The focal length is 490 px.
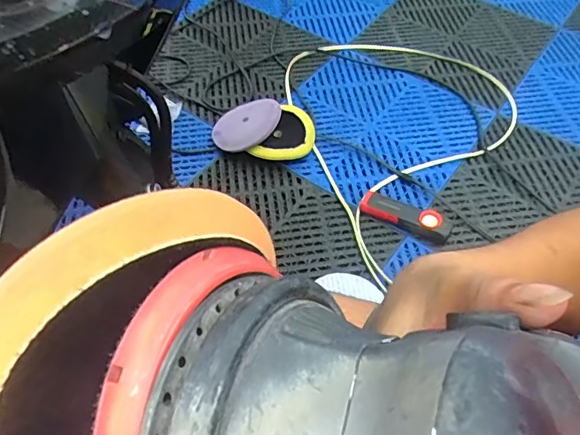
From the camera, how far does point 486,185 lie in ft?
3.083

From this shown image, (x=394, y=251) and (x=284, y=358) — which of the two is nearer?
(x=284, y=358)

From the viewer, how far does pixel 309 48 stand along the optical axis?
1172 millimetres

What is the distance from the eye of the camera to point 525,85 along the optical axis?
43.67 inches

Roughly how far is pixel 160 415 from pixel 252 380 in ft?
0.083

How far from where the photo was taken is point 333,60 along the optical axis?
114.5cm

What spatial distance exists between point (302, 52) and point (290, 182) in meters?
0.378

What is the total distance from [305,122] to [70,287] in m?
0.889

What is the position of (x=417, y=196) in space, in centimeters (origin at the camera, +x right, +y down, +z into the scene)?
(24.6, -4.0, 93.4)

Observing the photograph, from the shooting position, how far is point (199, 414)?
0.123 meters

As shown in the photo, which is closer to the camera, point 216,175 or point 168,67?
point 216,175

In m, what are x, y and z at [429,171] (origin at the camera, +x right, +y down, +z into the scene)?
(0.278, -0.093, 0.969)

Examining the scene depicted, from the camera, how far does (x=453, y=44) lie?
119.9 centimetres

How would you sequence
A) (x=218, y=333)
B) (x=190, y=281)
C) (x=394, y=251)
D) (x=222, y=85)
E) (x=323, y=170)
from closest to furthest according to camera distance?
(x=218, y=333), (x=190, y=281), (x=394, y=251), (x=323, y=170), (x=222, y=85)

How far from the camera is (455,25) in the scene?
123.2 cm

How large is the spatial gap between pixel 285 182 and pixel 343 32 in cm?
50.2

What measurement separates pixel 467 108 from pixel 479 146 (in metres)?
0.108

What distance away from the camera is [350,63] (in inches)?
45.03

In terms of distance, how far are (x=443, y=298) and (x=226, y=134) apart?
32.42 inches

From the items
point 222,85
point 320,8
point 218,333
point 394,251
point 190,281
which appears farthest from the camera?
point 320,8

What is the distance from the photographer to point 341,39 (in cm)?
121.5

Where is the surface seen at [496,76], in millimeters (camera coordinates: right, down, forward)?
(485, -332, 1131)

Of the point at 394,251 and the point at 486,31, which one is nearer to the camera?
the point at 394,251
